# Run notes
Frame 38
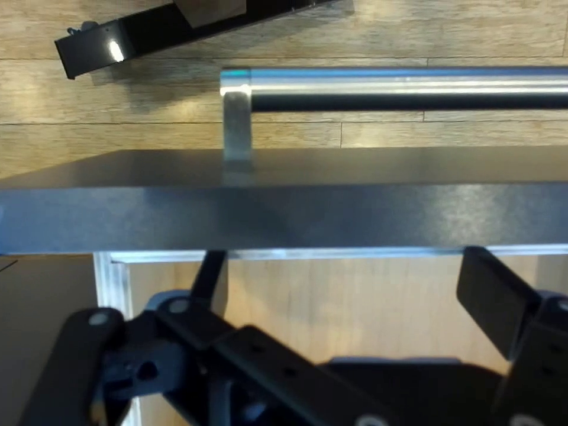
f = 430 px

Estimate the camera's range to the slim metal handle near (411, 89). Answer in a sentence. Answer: The range from the camera to the slim metal handle near (411, 89) is 14.8 cm.
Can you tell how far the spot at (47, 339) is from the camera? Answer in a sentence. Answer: Looking through the camera, the spot at (47, 339) is about 59.8 cm away.
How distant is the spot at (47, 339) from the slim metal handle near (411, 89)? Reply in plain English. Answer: Straight-line distance, the slim metal handle near (411, 89) to the spot at (47, 339): 62.8 cm.
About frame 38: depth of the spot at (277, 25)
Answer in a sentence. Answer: The depth at the spot at (277, 25) is 95.0 cm.
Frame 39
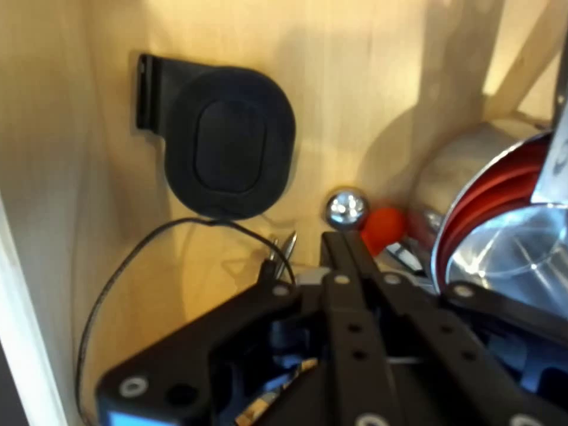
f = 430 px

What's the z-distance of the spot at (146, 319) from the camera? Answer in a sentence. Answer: In camera coordinates, the spot at (146, 319) has a depth of 23.1 cm.
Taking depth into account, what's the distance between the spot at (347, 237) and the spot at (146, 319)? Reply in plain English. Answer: Straight-line distance, the spot at (347, 237) to the spot at (146, 319): 13.0 cm.
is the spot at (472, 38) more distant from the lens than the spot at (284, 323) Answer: Yes.
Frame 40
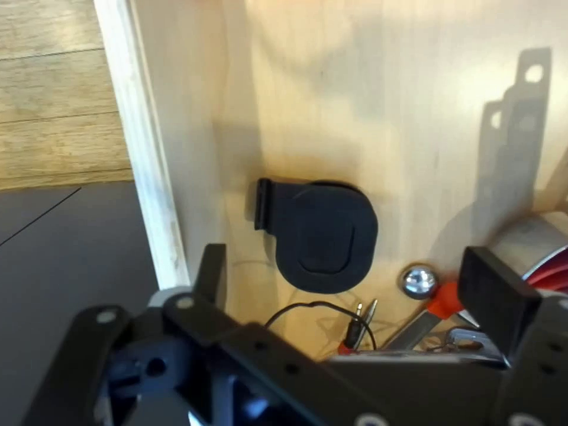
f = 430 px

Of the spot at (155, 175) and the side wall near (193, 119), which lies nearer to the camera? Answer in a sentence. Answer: Measured from the camera, the closer of the spot at (155, 175) and the side wall near (193, 119) is the spot at (155, 175).
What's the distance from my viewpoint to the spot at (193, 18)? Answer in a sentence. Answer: The distance from the camera to the spot at (193, 18) is 19.8 cm.
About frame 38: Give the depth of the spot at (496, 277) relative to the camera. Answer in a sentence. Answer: The camera's distance to the spot at (496, 277) comes out to 14.0 cm.
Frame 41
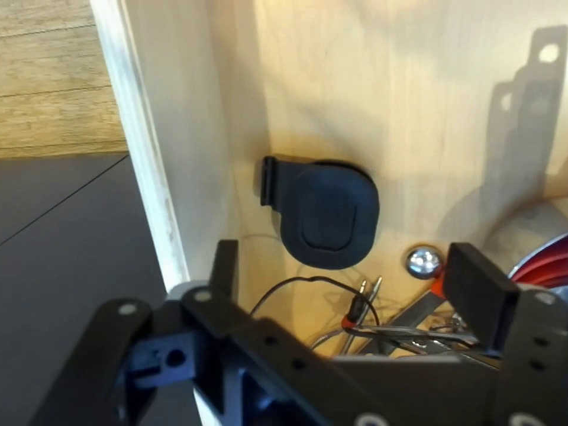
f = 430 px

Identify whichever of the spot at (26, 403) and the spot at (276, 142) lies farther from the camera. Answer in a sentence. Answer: For the spot at (26, 403) versus the spot at (276, 142), the deeper object is the spot at (26, 403).
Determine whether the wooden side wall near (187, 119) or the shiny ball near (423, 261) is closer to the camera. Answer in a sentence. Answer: Of the wooden side wall near (187, 119) and the shiny ball near (423, 261), nearest the camera position is the wooden side wall.
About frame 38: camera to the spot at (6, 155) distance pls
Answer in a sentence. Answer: The range from the camera to the spot at (6, 155) is 100.7 cm.
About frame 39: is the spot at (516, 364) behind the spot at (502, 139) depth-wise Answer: No.
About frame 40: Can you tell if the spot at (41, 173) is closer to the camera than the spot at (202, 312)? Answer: No.
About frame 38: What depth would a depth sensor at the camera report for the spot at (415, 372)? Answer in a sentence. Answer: The spot at (415, 372) sits 9.4 cm from the camera.
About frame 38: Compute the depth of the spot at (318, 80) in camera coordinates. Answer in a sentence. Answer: Measured from the camera, the spot at (318, 80) is 14.6 cm away.
